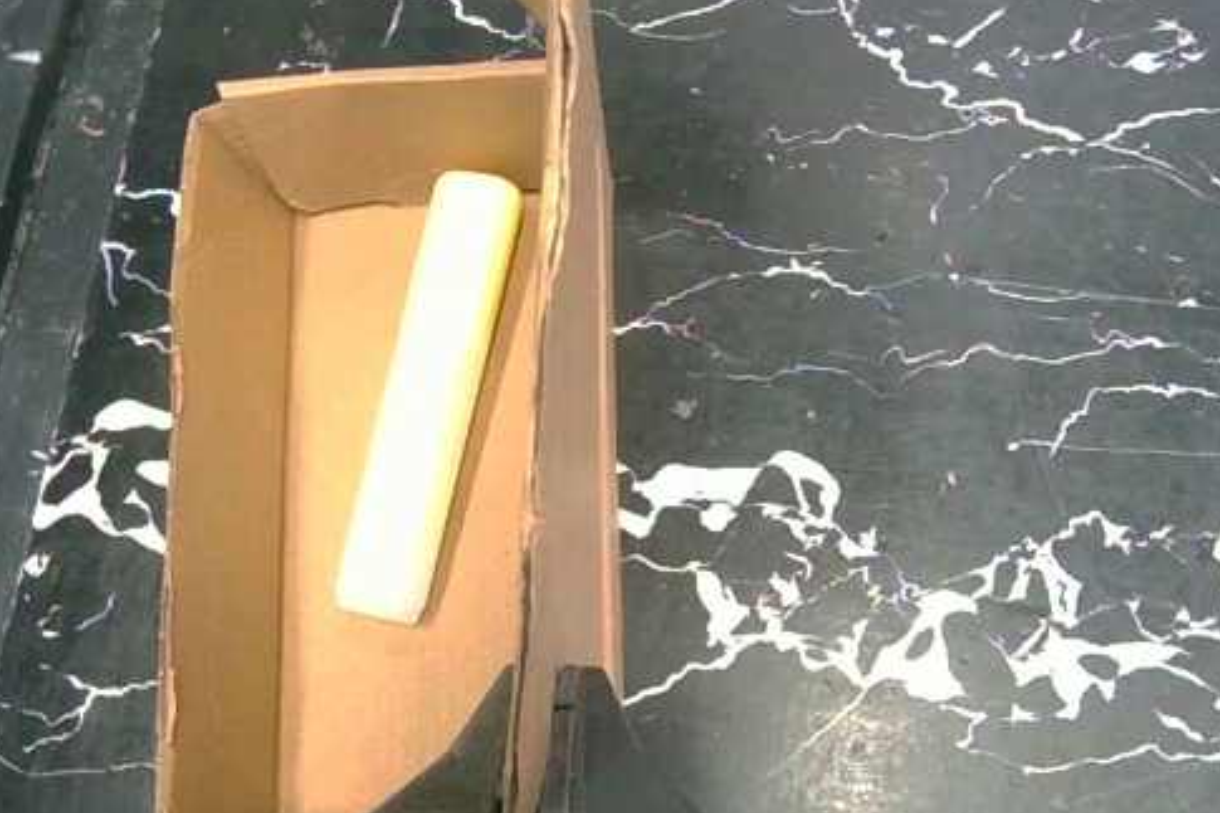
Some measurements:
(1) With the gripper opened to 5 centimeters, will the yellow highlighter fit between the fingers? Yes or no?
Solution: Yes
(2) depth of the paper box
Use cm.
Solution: Approximately 28.0 centimeters.
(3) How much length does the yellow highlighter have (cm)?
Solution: close to 11.6 centimeters
